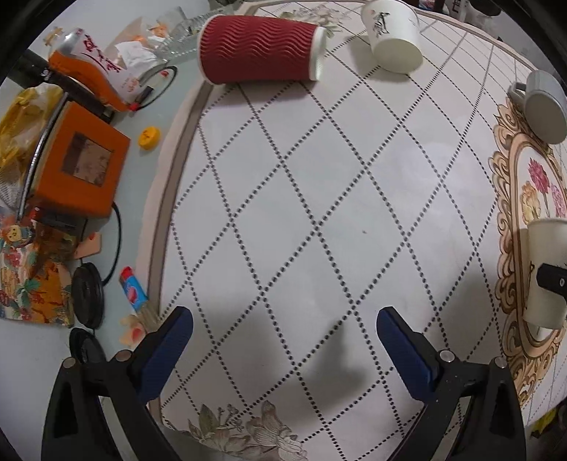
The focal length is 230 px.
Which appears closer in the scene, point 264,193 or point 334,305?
point 334,305

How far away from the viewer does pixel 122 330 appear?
0.201 meters

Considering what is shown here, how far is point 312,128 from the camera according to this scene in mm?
194

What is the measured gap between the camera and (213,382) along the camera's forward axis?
0.166 m

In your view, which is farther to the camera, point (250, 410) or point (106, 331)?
point (106, 331)

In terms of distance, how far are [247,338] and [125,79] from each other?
0.415 m

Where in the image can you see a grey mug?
(544, 104)

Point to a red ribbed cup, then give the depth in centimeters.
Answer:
(259, 49), 16.0 centimeters

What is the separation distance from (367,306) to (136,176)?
0.973 feet

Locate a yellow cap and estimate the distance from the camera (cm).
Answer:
(149, 138), 23.3 cm

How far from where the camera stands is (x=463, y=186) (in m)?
0.156

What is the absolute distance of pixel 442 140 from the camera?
167 mm

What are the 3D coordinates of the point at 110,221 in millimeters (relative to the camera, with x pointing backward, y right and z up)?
(-236, -233, 16)

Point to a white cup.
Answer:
(395, 35)

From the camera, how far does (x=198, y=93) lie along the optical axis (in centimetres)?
23.9

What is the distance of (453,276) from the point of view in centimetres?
14.5

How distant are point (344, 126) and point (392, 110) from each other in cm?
5.8

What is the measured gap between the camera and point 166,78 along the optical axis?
0.276 metres

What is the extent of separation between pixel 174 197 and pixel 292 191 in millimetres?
123

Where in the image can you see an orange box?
[77,166]

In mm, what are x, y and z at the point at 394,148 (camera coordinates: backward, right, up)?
(-176, 100, 75)

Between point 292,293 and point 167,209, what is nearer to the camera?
point 292,293
